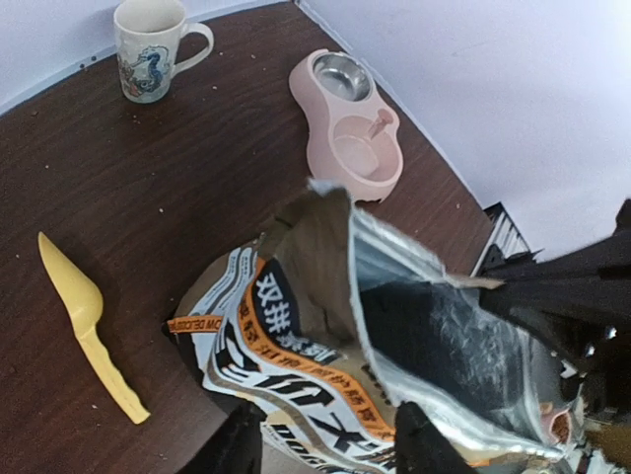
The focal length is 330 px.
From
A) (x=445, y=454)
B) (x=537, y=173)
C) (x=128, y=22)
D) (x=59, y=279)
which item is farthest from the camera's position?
(x=537, y=173)

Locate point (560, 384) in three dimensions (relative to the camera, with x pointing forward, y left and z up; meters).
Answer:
(0.642, -0.600, -0.349)

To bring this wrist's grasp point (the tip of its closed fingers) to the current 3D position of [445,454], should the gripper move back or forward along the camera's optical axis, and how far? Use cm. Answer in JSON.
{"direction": "back", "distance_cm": 3.2}

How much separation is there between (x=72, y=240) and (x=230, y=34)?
457mm

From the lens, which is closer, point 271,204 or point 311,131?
point 271,204

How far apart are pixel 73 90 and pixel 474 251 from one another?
0.77 m

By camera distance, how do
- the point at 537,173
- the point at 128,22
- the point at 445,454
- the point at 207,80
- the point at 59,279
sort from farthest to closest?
the point at 537,173 → the point at 207,80 → the point at 128,22 → the point at 59,279 → the point at 445,454

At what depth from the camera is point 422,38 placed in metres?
0.57

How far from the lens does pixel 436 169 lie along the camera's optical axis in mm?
641

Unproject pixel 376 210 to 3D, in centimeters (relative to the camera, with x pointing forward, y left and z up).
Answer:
(53.3, -8.5, 5.9)

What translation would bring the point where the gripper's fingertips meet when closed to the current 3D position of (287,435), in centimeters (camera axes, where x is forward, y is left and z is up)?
(12.9, 2.9, -9.0)

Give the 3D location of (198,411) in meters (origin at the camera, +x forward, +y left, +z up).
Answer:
(0.331, 0.144, -0.189)

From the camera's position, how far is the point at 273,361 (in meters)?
0.15

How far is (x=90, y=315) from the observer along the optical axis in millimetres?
274

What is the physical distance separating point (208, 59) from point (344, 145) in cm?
28.0

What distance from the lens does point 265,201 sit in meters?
0.45

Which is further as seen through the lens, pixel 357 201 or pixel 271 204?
pixel 357 201

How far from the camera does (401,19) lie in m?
0.56

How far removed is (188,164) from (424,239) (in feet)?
1.32

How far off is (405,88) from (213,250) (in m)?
0.55

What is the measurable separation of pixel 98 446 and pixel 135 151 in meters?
0.37

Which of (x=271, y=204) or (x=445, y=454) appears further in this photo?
(x=271, y=204)

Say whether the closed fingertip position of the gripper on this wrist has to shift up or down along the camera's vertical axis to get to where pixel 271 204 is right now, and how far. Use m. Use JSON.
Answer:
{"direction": "up", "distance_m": 0.111}

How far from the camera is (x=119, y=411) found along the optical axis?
11.45 inches

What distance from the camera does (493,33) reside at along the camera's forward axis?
472 mm

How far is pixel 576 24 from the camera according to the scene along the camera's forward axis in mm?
359

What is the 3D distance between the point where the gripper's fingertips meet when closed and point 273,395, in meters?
0.10
